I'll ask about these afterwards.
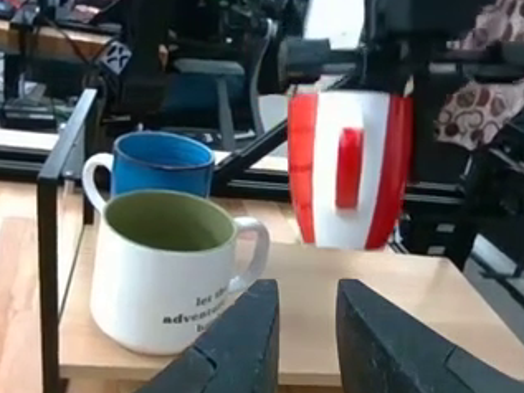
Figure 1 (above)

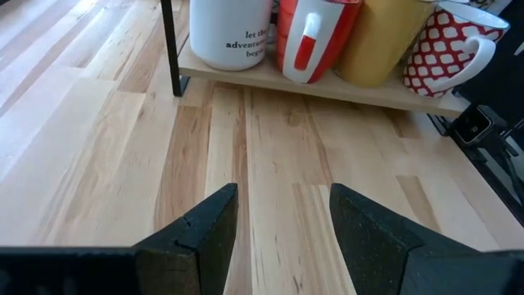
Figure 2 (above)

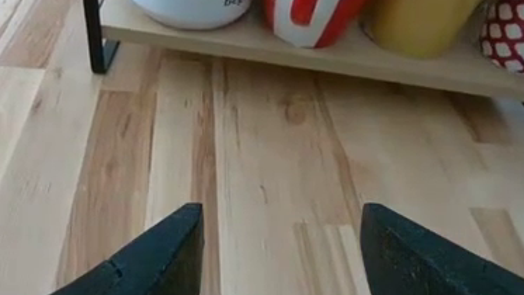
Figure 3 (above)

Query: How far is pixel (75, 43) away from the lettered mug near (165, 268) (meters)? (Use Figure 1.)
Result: About 1.435 m.
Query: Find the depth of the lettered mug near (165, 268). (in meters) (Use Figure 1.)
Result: About 0.344 m.
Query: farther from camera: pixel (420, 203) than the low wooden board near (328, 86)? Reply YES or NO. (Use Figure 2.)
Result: NO.
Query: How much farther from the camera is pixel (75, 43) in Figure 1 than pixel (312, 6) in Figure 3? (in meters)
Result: 1.296 m.
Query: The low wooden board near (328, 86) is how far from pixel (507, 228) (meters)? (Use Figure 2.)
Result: About 0.265 m.
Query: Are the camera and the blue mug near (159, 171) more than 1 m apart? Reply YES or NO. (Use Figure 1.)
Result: NO.
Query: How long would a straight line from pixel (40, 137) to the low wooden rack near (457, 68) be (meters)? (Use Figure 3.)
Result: About 0.327 m.
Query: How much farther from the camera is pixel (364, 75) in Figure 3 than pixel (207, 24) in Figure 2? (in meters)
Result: 0.061 m.
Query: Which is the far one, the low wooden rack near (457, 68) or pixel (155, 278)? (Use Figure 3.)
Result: The low wooden rack near (457, 68).
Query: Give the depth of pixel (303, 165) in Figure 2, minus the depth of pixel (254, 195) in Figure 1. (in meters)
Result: -0.470 m.
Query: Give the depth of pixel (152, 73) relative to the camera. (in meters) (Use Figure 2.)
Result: About 0.385 m.
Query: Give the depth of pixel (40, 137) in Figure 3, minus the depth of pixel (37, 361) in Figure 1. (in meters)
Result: -0.112 m.
